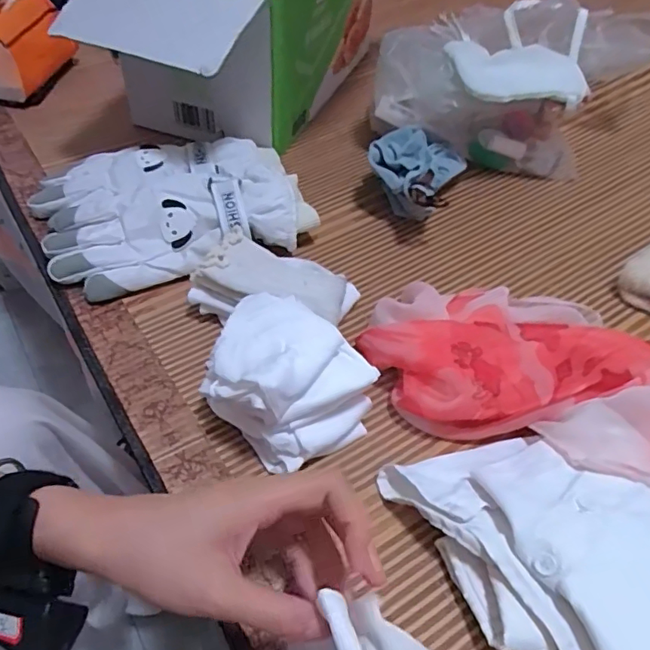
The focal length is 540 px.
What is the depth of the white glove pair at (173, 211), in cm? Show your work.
Edges: (42, 248), (297, 179)
Physical span: about 26.4 cm
Span in the image = sqrt((297 - 42)^2 + (248 - 179)^2) = 264 px
Distance = focal length * physical span / span in the image = 540 * 26.4 / 264 = 54.0 cm
